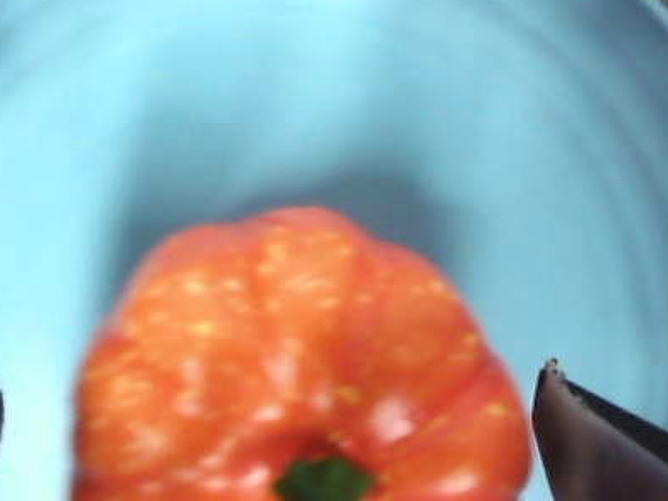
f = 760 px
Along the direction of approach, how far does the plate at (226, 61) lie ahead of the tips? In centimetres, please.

5.3

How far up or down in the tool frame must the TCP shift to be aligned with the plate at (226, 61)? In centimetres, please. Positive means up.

4.9

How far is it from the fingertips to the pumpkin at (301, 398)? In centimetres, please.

2.7

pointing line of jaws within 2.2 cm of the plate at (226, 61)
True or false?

false

